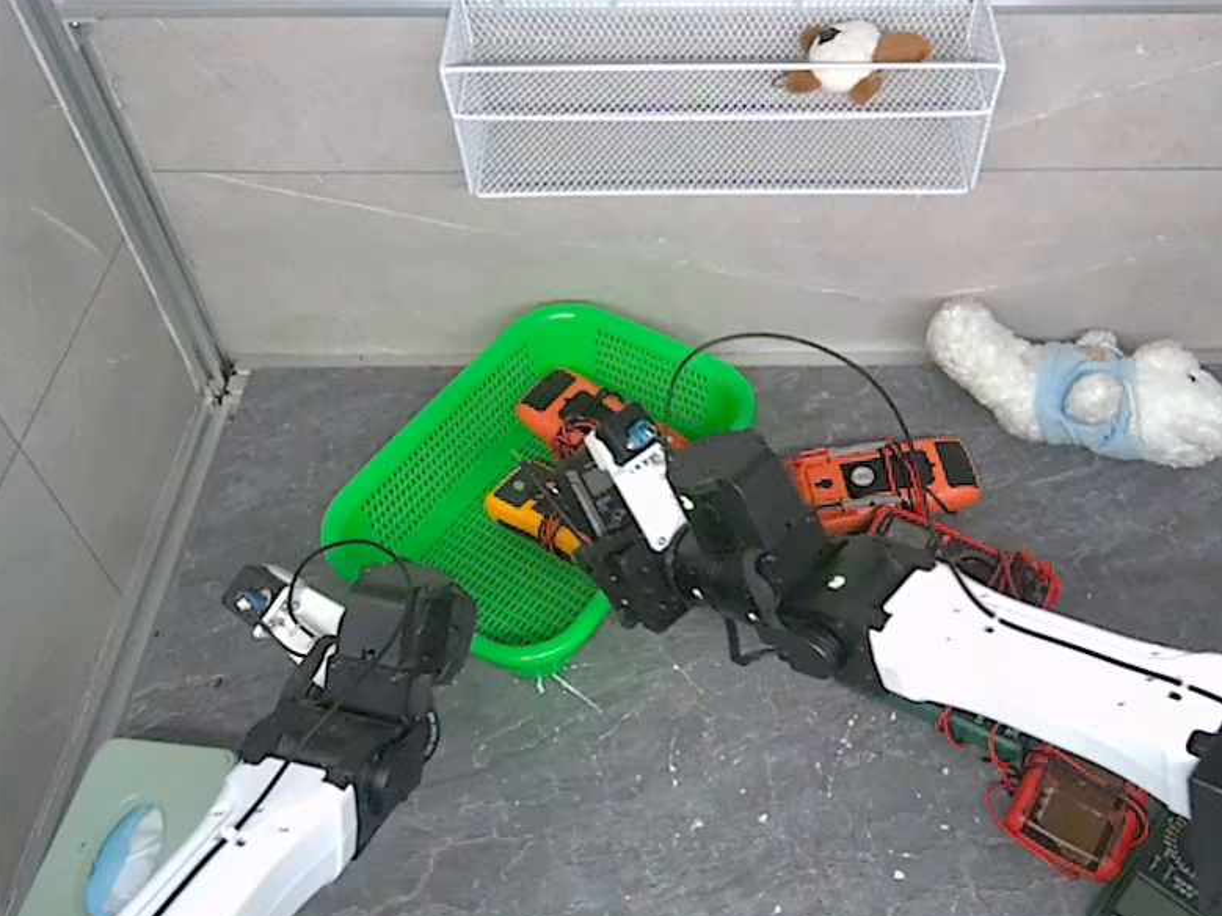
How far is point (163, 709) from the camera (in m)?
0.98
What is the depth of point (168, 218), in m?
1.12
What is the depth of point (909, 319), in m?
1.20
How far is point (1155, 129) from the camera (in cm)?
105.1
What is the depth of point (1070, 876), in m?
0.86
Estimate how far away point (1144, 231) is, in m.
1.14
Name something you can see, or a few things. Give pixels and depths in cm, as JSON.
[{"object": "white plush dog blue shirt", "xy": [1095, 394], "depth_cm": 103.2}, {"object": "small brown white plush", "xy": [840, 57], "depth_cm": 88.3}]
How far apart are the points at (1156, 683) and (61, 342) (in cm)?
93.3
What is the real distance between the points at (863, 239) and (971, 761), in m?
0.52
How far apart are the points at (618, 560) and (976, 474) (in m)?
0.47
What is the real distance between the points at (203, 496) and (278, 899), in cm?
69.2
